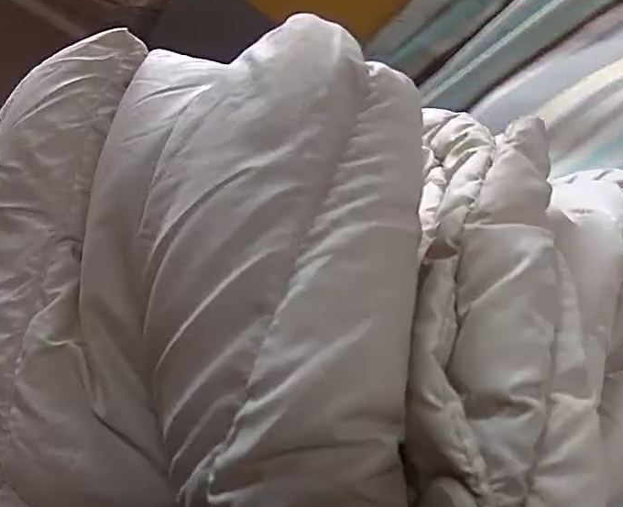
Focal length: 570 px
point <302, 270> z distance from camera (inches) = 3
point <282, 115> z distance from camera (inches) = 4
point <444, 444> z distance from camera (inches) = 3
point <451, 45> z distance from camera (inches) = 31
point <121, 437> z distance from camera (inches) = 4
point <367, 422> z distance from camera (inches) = 3
